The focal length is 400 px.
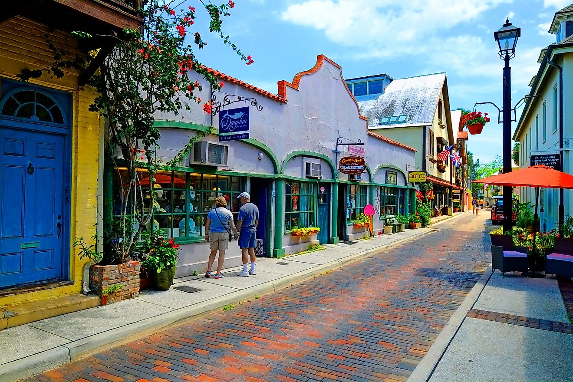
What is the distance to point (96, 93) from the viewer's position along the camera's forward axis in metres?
6.84

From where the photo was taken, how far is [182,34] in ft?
22.2

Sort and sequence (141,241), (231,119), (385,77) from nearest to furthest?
(141,241) < (231,119) < (385,77)

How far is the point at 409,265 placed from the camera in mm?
11297

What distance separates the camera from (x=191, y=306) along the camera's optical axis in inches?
255

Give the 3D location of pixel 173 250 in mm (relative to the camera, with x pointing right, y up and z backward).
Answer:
(-2140, -1121, -7637)

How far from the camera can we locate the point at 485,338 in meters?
5.34

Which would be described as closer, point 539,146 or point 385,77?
point 539,146

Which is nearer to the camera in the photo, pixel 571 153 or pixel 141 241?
pixel 141 241

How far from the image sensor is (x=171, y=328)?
5898 mm

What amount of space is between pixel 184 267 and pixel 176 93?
3.68m

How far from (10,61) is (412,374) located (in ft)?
22.0

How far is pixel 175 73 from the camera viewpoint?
6.86 m

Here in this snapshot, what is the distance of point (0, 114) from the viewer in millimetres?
5750

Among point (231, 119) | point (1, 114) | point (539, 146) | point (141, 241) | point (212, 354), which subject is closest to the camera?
point (212, 354)

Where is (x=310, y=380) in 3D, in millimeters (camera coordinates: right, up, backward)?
(247, -1975, -4207)

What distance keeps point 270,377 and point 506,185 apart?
7.66 metres

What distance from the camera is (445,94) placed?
3456 centimetres

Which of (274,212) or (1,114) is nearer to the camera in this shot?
(1,114)

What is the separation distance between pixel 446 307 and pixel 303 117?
300 inches

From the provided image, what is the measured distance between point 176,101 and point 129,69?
2.97 feet

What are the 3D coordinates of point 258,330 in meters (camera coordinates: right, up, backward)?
(-0.39, -1.99, -5.78)

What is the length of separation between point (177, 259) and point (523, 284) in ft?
24.0
